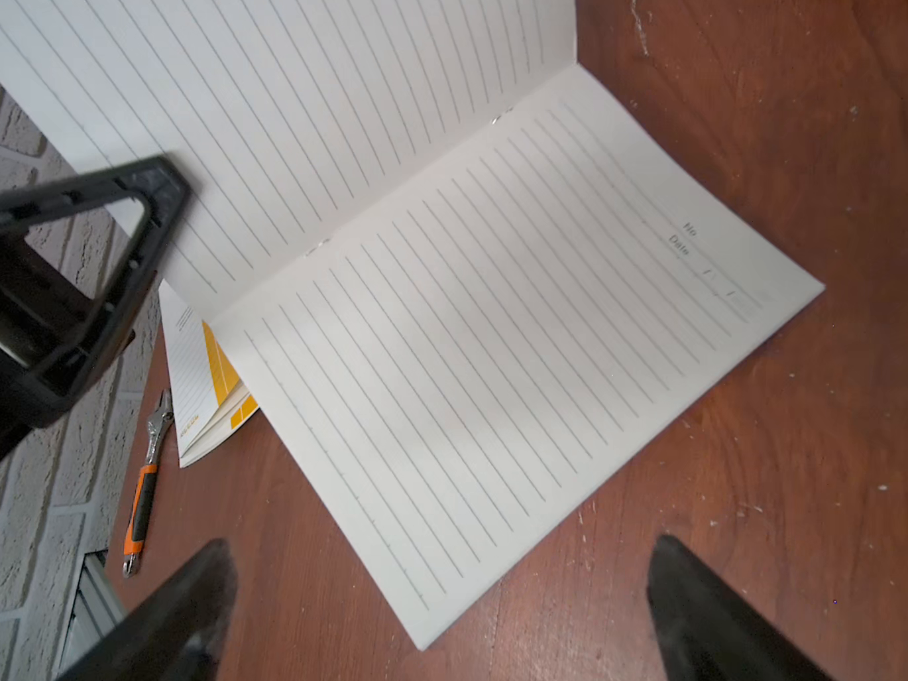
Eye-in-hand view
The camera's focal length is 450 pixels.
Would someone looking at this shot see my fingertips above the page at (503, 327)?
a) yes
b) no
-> b
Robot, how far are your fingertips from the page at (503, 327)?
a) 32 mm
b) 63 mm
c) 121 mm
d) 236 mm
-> c
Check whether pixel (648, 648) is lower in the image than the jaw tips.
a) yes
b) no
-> a
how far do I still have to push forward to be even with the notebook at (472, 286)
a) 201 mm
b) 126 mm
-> b
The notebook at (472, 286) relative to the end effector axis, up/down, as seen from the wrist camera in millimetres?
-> up by 6 mm
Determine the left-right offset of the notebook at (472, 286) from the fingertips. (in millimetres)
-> right by 10 mm
